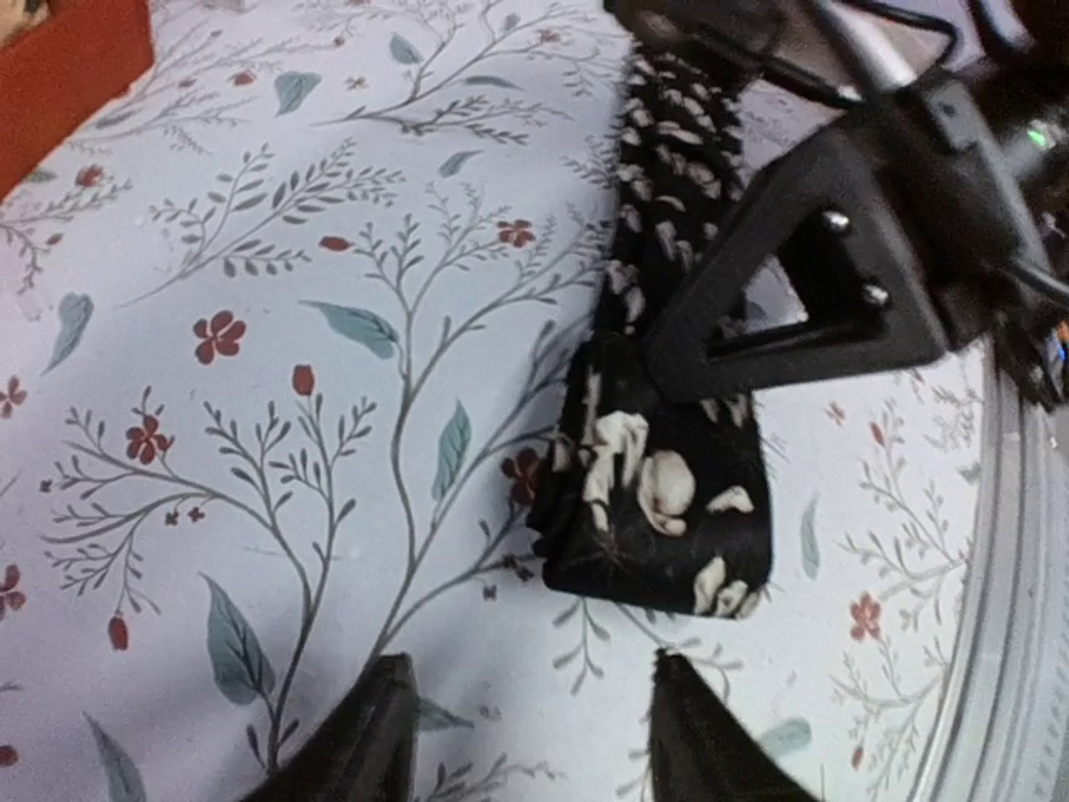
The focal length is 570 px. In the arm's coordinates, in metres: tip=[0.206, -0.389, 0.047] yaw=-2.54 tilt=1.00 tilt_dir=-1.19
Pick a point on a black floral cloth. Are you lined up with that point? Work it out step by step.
Black floral cloth: at (652, 513)
Going straight down, the gripper lands at: (480, 682)
Error right in the image ~ 0.031 m
Error up in the image ~ 0.037 m
Image right, in the arm's axes = (cos(yaw), sin(yaw)) = (cos(-2.54), sin(-2.54)) = (-0.824, -0.566)
Image up, in the arm's axes = (-sin(yaw), cos(yaw)) = (0.566, -0.824)
Move = error right * image right + error up * image up = 0.031 * (-0.824, -0.566) + 0.037 * (0.566, -0.824) = (-0.005, -0.048) m
Target = tip + move = (0.206, -0.389) + (-0.005, -0.048) = (0.201, -0.437) m
Distance to move = sqrt((-0.005)**2 + (-0.048)**2) = 0.048 m
Lined up (within 0.02 m)? 0.048 >= 0.02, so no
